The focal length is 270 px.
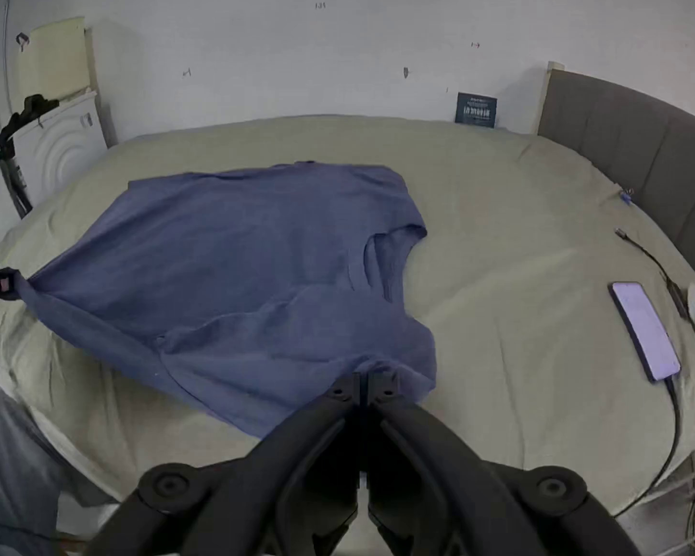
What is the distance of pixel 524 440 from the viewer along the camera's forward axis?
168 millimetres

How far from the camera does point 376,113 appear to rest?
38.31 inches

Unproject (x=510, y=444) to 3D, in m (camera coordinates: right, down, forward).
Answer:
(0.127, 0.138, 0.169)

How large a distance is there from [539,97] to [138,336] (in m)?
1.404

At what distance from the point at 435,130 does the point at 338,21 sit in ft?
1.926

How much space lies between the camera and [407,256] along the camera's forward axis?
31.7cm

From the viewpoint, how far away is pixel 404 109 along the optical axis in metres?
0.948

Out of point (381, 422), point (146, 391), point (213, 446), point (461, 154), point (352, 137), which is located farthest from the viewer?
point (352, 137)

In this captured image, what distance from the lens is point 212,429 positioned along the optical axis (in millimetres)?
186

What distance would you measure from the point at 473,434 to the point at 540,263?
24.5 cm

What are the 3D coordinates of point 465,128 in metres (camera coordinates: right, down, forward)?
(0.418, -0.530, 0.815)

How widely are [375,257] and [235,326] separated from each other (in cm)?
15.6

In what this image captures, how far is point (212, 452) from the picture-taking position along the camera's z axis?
172 millimetres

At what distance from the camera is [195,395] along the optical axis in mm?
171

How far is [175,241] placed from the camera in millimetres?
266

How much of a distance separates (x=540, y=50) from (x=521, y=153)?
64.0 centimetres

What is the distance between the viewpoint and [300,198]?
34.2 centimetres

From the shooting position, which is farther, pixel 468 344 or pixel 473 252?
pixel 473 252

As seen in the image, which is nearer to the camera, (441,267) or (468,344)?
(468,344)

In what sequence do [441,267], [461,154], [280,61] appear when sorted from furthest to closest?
[280,61], [461,154], [441,267]

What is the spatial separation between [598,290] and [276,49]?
49.11 inches

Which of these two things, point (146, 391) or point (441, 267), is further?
point (441, 267)

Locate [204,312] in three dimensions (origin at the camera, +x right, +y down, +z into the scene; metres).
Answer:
(-0.131, 0.033, 0.229)
